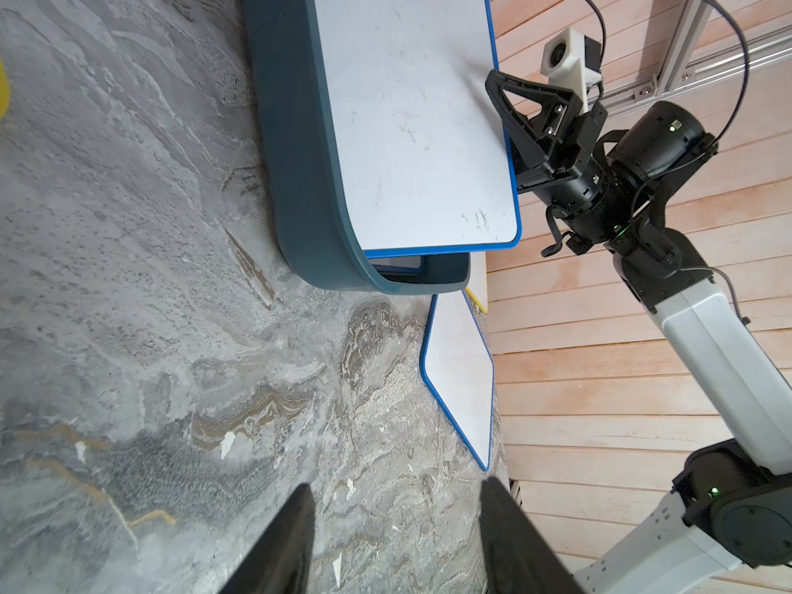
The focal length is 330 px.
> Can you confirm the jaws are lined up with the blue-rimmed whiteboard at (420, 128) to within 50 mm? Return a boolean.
False
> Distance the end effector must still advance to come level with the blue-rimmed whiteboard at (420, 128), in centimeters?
20.5 cm
